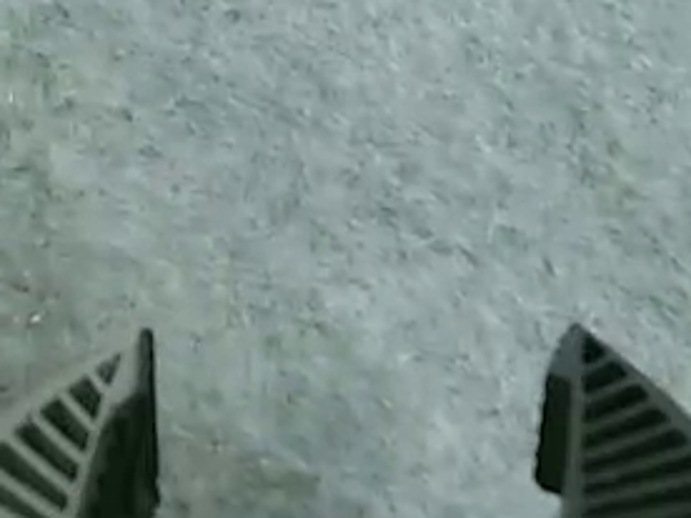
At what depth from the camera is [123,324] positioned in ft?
0.589

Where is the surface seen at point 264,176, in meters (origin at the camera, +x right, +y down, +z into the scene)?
(-0.015, -0.015, 0.203)

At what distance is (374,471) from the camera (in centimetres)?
19.6

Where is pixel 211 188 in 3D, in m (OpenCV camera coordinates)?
(-0.023, -0.012, 0.195)

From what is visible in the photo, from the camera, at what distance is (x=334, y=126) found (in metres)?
0.216

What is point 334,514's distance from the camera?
189 mm

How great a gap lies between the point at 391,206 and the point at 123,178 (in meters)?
0.054

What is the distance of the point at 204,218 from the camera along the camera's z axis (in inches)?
7.58

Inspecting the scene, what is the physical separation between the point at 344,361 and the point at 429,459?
0.022 metres

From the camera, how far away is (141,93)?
0.640 ft

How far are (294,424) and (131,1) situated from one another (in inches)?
3.18

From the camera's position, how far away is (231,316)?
19.0 cm

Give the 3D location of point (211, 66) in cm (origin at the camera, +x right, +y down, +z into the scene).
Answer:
(-2.4, -3.5, 20.4)

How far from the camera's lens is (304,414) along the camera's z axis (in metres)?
0.192

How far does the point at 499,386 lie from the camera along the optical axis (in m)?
0.216
